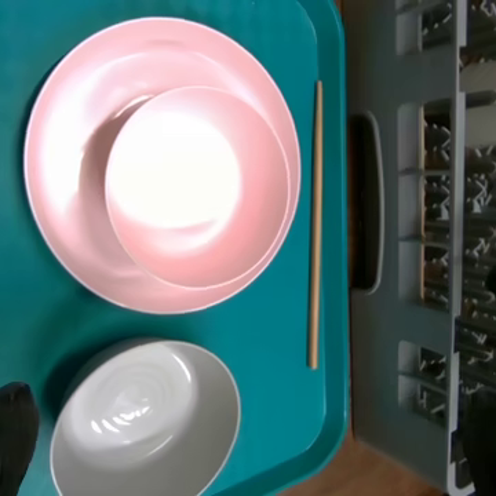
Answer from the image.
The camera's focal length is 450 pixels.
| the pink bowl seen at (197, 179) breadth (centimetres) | 11.6 |
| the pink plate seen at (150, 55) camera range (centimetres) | 28.1 |
